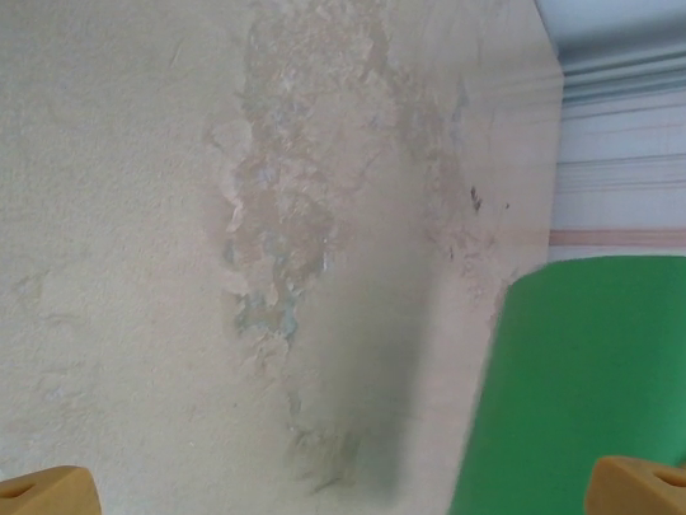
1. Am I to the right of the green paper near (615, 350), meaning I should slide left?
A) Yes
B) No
B
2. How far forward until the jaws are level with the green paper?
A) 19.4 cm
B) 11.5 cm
B
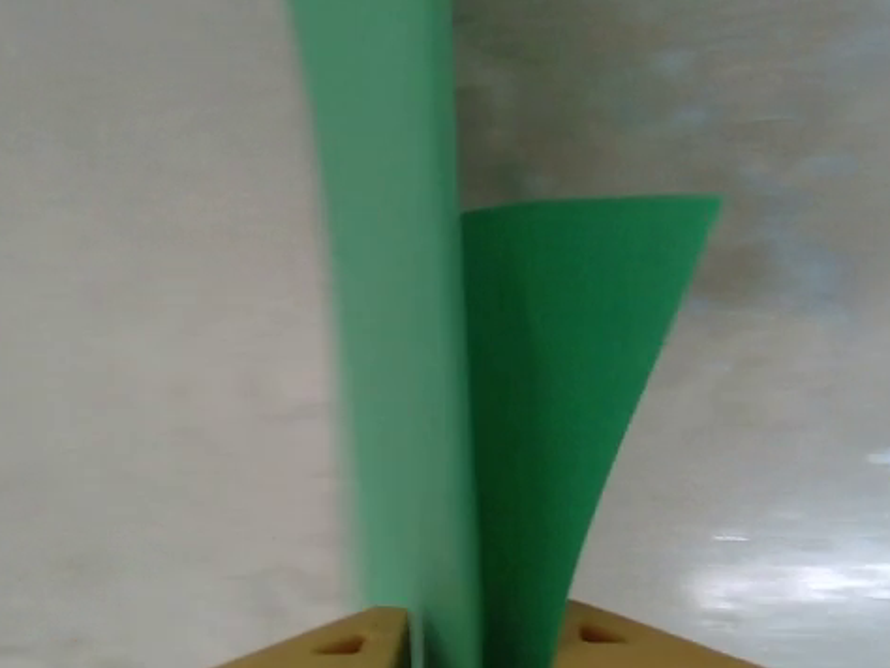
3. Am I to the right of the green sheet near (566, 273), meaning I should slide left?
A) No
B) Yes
A
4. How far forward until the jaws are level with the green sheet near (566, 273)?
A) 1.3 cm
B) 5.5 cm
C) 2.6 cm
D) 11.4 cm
A
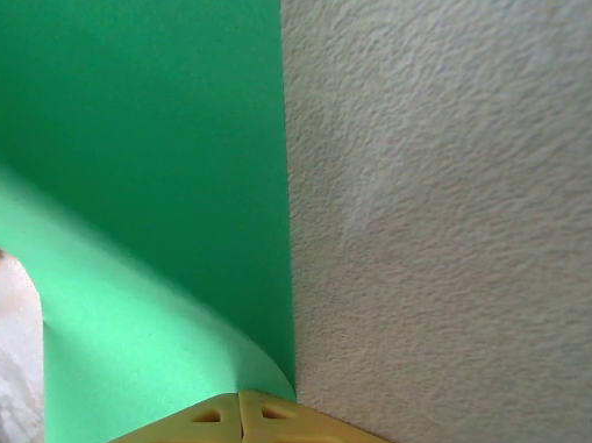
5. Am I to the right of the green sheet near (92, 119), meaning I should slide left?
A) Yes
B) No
A
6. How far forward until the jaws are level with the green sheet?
0.7 cm.
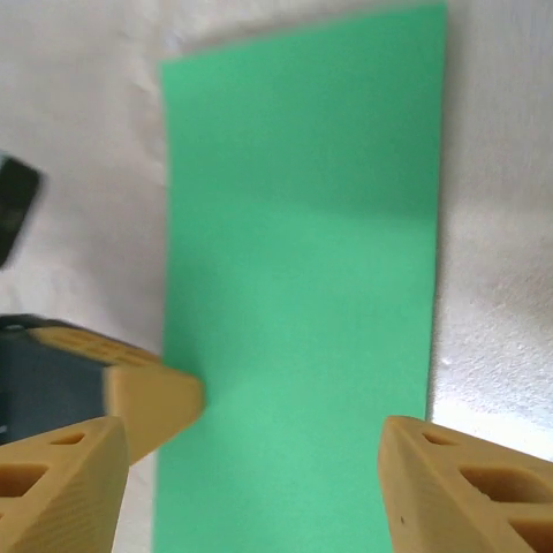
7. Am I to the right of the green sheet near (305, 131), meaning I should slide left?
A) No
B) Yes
A
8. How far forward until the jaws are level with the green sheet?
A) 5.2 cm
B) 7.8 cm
B
